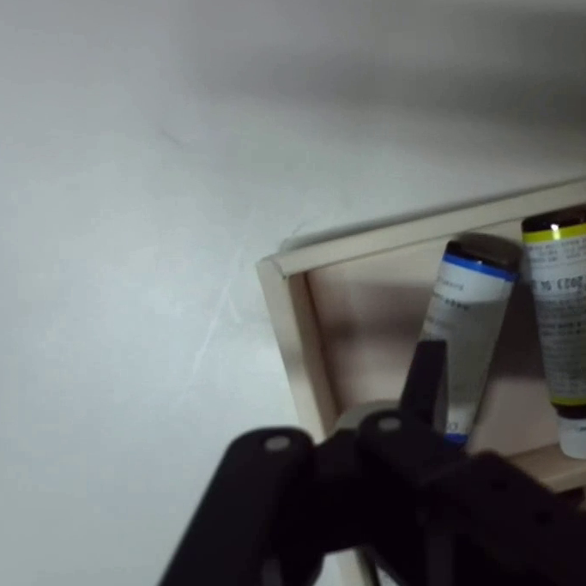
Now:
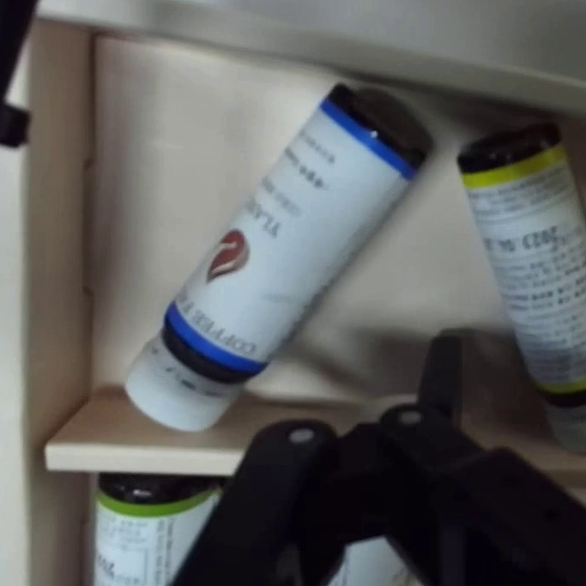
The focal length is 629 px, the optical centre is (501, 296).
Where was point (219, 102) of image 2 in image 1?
[382, 281]
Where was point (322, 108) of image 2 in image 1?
[444, 260]
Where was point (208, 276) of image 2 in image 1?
hidden
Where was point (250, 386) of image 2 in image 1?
hidden
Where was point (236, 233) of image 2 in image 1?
hidden
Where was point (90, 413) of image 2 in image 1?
hidden
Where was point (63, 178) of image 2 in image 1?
[315, 359]
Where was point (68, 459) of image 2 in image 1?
hidden
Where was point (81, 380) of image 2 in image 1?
hidden
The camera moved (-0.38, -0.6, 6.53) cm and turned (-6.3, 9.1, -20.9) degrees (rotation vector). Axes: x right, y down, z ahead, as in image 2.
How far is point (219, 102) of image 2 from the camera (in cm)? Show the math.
Match in image 1: (382, 281)
Lens distortion: small
Without the rotation = (382, 281) rotated by (6.3, -9.1, 20.9) degrees = (301, 148)
Disparity in x = 301 − 219 = 82 px
Pixels from centre = 301 − 501 = -200 px
Depth = (focal length × move right − pixels from centre × move ahead) ÷ disparity = (629 × (-0.38) − (-200) × 6.53) ÷ 82 = (-239.02 − (-1306)) ÷ 82 = 1066.98 ÷ 82 = 13.0 cm
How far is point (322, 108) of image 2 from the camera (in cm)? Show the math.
Match in image 1: (444, 260)
Lens distortion: small
Without the rotation = (444, 260) rotated by (6.3, -9.1, 20.9) degrees = (372, 152)
Disparity in x = 372 − 322 = 50 px
Pixels from centre = 372 − 501 = -129 px
Depth = (focal length × move right − pixels from centre × move ahead) ÷ disparity = (629 × (-0.38) − (-129) × 6.53) ÷ 50 = (-239.02 − (-842.37)) ÷ 50 = 603.35 ÷ 50 = 12.1 cm
